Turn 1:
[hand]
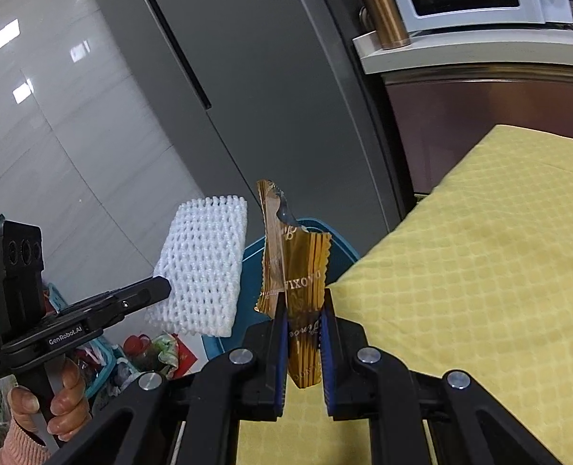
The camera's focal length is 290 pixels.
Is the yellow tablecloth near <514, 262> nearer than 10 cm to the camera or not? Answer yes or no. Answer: No.
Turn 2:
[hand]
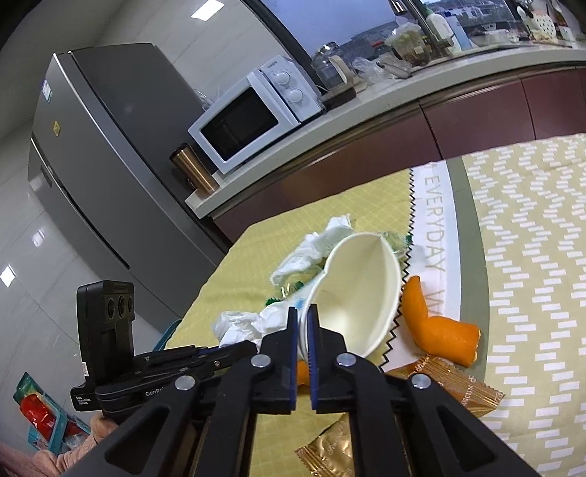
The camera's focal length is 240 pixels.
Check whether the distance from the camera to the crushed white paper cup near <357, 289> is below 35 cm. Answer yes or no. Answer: Yes.
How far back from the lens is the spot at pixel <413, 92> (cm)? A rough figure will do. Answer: About 44 cm.
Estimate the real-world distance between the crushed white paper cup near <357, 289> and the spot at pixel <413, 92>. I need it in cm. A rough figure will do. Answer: About 53 cm.
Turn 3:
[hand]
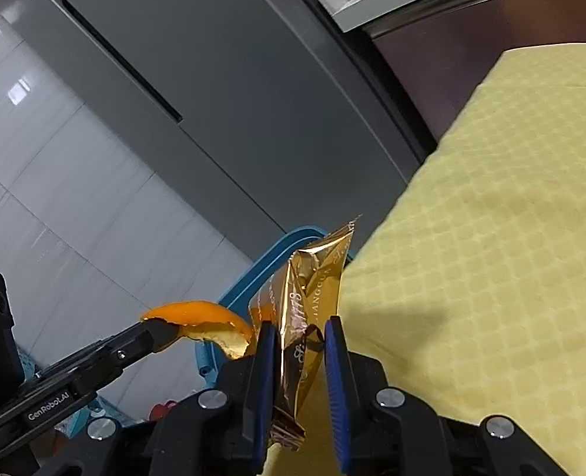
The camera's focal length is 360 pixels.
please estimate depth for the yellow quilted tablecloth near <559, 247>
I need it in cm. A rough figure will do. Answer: About 14 cm.
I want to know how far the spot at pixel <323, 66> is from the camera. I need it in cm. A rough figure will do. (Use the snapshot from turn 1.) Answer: About 51 cm.
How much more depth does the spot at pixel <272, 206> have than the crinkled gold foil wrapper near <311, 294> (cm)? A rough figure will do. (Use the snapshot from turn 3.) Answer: About 91 cm.
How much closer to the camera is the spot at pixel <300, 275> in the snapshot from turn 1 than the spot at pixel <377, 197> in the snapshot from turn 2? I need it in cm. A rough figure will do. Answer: 19 cm.
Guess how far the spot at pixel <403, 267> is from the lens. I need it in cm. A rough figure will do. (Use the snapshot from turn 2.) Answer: About 20 cm.
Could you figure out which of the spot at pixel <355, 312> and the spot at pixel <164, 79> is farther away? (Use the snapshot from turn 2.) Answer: The spot at pixel <164, 79>.
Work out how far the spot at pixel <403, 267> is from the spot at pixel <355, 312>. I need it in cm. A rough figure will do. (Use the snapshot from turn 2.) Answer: About 8 cm.
